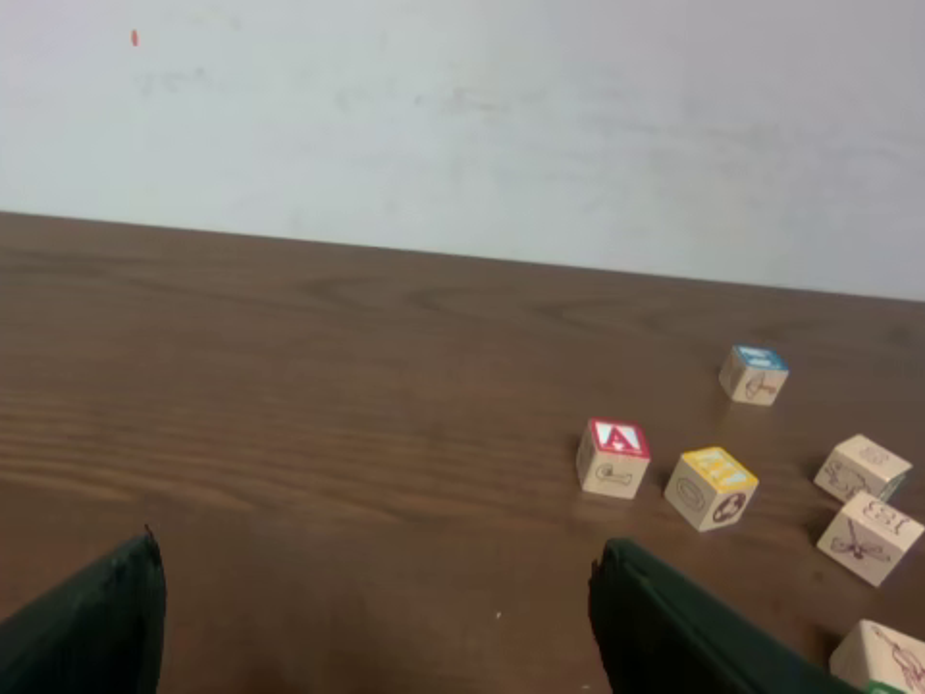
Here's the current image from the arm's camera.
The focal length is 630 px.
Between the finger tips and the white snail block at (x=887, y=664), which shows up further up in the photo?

The finger tips

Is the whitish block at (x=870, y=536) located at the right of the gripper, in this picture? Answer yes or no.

Yes

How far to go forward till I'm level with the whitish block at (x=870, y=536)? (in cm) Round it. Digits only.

17

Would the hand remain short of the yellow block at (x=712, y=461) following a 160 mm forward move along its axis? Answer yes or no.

Yes

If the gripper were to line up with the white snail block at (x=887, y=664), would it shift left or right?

right

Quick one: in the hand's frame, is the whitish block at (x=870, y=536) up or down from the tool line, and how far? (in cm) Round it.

15 down

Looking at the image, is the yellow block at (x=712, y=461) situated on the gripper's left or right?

right

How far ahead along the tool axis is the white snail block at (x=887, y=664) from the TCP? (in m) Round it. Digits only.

0.09

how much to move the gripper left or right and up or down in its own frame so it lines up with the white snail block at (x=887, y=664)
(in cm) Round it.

20 right and 15 down

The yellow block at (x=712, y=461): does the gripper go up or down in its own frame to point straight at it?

down

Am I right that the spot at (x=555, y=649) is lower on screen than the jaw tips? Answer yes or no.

Yes

